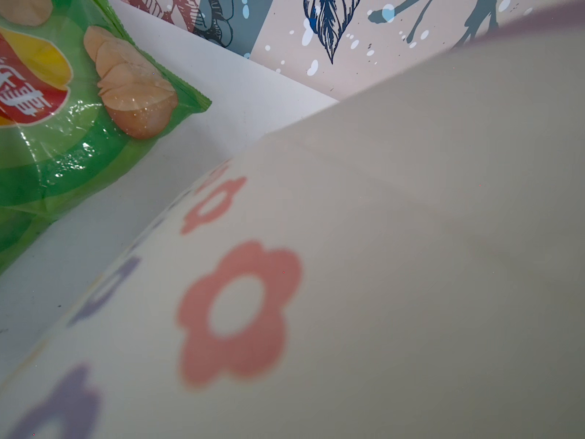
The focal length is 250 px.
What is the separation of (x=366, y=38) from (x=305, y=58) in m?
0.10

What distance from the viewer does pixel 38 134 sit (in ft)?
0.48

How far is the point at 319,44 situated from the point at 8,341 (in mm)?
485

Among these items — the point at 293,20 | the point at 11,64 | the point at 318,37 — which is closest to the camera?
the point at 11,64

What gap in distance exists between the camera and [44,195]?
156 millimetres

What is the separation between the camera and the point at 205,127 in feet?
1.00

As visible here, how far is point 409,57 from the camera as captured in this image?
1.499 ft

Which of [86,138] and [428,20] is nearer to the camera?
[86,138]

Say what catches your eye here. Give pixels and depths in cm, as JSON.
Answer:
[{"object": "large green chip bag", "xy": [31, 144], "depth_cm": 14.6}]

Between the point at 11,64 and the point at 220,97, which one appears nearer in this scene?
the point at 11,64

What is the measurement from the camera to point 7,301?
17.2cm

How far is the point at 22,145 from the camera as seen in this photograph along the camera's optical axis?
145 millimetres

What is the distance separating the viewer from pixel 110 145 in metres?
0.17

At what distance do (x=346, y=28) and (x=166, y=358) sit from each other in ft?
1.53

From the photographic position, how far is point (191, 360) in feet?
0.20

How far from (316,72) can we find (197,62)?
22.0 cm

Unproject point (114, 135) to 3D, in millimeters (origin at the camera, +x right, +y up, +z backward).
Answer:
(-122, 54, -164)

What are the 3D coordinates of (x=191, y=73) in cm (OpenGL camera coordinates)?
(-13.1, 17.7, -31.2)
